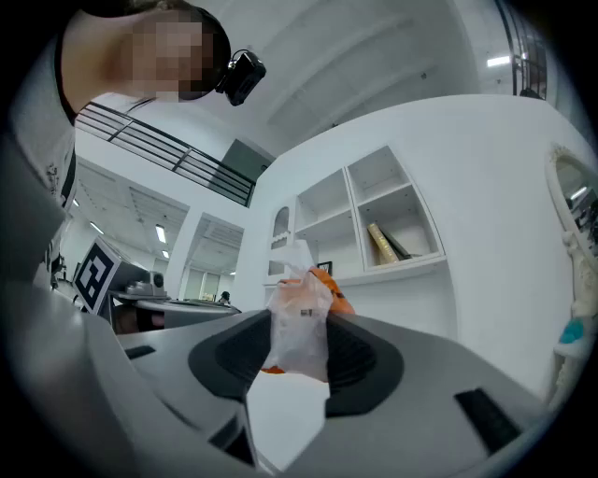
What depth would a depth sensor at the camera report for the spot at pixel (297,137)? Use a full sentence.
The picture puts the spot at pixel (297,137) at a depth of 3.00m.
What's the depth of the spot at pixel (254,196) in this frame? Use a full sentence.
The distance from the camera to the spot at pixel (254,196) comes out to 2.52m.
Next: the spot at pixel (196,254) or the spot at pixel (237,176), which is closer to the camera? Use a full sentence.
Weighing the spot at pixel (196,254) against the spot at pixel (237,176) for camera distance, the nearer is the spot at pixel (237,176).
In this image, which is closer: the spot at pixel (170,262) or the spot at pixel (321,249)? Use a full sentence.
In this photo, of the spot at pixel (170,262) and the spot at pixel (321,249), the one closer to the camera is the spot at pixel (321,249).
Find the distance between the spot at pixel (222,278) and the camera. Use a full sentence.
The spot at pixel (222,278) lies at roughly 5.21m from the camera.
